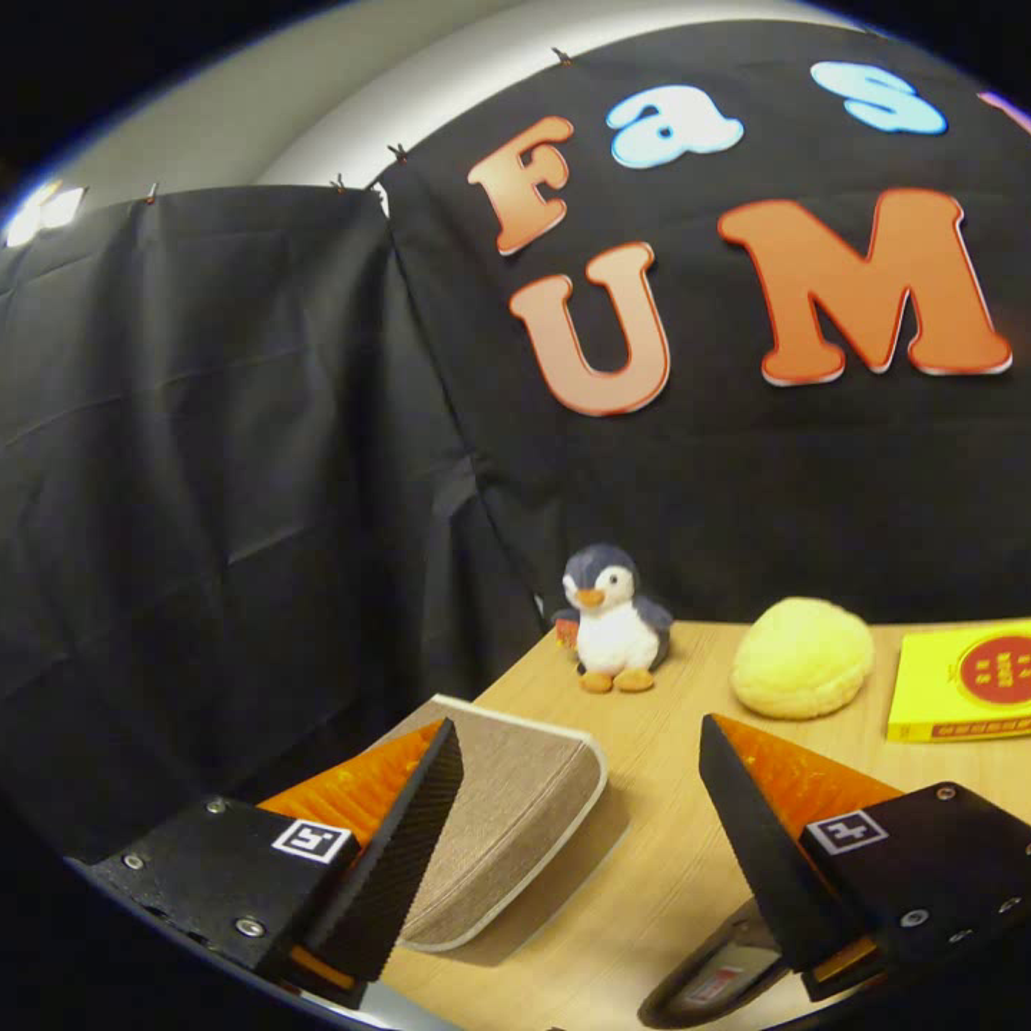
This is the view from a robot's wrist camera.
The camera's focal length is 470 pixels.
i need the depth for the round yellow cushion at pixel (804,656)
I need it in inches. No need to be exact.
17
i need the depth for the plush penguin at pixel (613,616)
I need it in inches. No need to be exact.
24
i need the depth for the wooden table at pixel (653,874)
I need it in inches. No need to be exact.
13
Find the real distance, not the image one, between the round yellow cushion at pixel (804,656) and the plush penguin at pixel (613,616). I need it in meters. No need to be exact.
0.26
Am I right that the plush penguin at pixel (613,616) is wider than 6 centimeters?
Yes.
